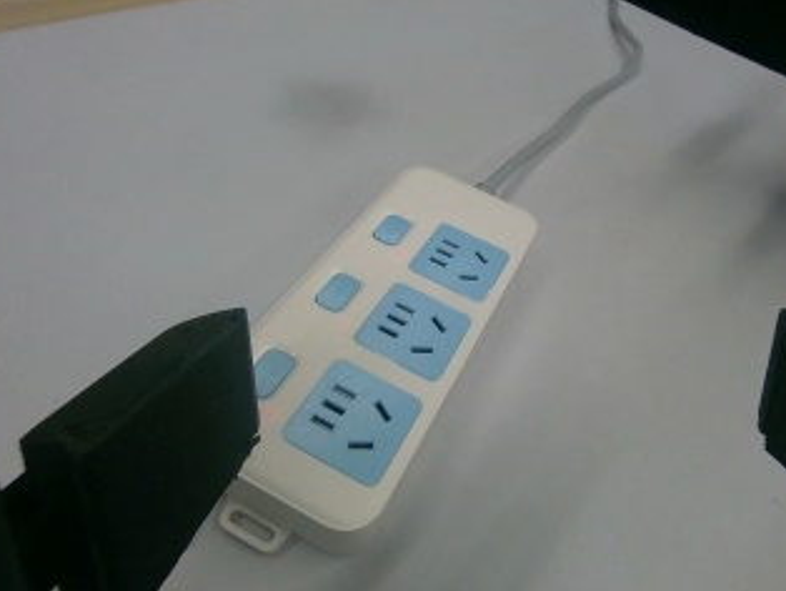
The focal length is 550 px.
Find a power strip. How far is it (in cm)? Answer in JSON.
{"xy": [364, 341], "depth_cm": 19.6}
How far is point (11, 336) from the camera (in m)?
0.202
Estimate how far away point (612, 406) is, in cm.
23.3
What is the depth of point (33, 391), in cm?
19.1
